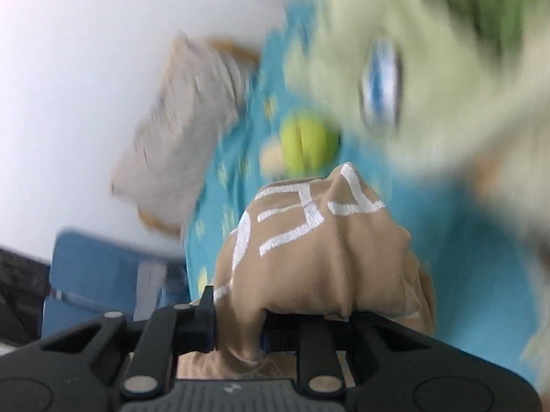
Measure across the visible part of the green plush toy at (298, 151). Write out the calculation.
True size ~ 9.9 cm
Opposite edges: (278, 137), (321, 168)
Apparent size = sqrt((321 - 278)**2 + (168 - 137)**2) = 53 px
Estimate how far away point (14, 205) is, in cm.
123.4
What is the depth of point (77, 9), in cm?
93.7
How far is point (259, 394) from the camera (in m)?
0.056
